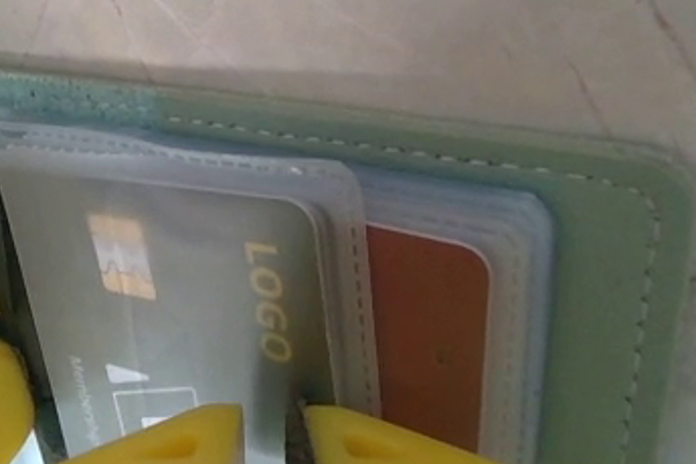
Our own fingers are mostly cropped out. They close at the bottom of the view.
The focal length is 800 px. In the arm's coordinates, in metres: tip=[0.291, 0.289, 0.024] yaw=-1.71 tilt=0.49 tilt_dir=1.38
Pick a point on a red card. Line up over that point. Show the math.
Red card: pixel (427, 335)
Where the gripper would land: (288, 420)
Error right in the image ≈ 0.015 m
Error up in the image ≈ 0.015 m
Image right, in the arm's axes = (cos(yaw), sin(yaw)) = (cos(-1.71), sin(-1.71)) = (-0.139, -0.990)
Image up, in the arm's axes = (-sin(yaw), cos(yaw)) = (0.990, -0.139)
Move = error right · image right + error up · image up = 0.015 · (-0.139, -0.990) + 0.015 · (0.990, -0.139) = (0.013, -0.017) m
Target = tip + move = (0.291, 0.289) + (0.013, -0.017) = (0.304, 0.272) m
Length of the move = √(0.013² + (-0.017)²) = 0.021 m
Lined up before moving (within 0.02 m)? 0.021 ≥ 0.02, so no
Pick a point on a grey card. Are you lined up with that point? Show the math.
Grey card: pixel (179, 284)
Where the gripper would land: (288, 420)
Error right in the image ≈ -0.014 m
Error up in the image ≈ 0.016 m
Image right, in the arm's axes = (cos(yaw), sin(yaw)) = (cos(-1.71), sin(-1.71)) = (-0.139, -0.990)
Image up, in the arm's axes = (-sin(yaw), cos(yaw)) = (0.990, -0.139)
Move = error right · image right + error up · image up = -0.014 · (-0.139, -0.990) + 0.016 · (0.990, -0.139) = (0.018, 0.012) m
Target = tip + move = (0.291, 0.289) + (0.018, 0.012) = (0.309, 0.301) m
Length of the move = √(0.018² + 0.012²) = 0.022 m
Lined up (within 0.02 m)? 0.022 ≥ 0.02, so no
